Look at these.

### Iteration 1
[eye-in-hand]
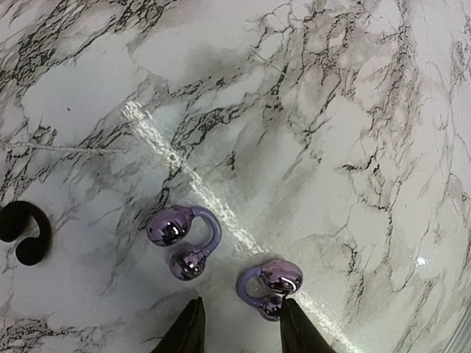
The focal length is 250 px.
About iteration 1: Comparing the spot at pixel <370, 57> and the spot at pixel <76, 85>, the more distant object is the spot at pixel <370, 57>.

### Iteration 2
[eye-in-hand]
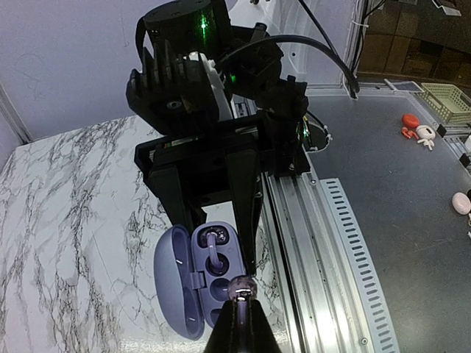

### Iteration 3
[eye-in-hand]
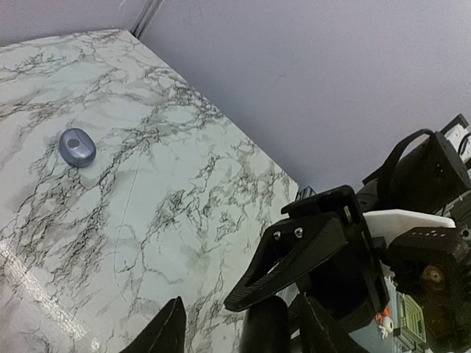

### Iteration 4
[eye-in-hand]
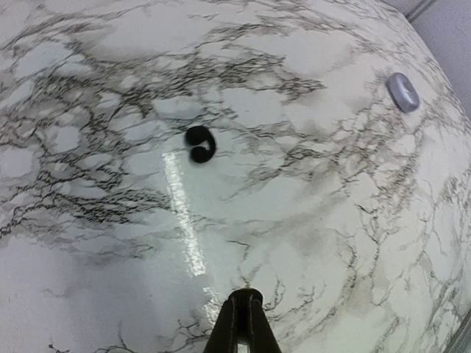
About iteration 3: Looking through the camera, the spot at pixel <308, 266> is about 5 inches away.
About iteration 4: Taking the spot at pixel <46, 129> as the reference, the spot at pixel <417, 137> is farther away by 6 inches.
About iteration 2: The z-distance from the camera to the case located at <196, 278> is 5 inches.
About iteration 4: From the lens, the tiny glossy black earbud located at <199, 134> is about 7 inches away.
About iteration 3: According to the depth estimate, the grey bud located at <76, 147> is 11 inches from the camera.
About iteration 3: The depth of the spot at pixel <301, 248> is 5 inches.
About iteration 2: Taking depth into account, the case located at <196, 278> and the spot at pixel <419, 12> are 120 inches apart.
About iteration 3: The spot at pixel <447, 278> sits 3 inches from the camera.
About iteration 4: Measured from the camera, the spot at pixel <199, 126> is 7 inches away.
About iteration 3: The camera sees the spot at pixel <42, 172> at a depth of 10 inches.
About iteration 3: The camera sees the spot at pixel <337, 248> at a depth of 5 inches.
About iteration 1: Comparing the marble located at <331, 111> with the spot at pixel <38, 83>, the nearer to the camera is the spot at pixel <38, 83>.
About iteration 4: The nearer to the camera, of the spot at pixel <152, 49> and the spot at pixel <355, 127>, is the spot at pixel <152, 49>.
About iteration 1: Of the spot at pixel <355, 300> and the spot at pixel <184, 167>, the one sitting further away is the spot at pixel <355, 300>.
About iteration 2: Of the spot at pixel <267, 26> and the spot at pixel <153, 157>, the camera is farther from the spot at pixel <267, 26>.
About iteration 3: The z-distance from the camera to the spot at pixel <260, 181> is 22 inches.
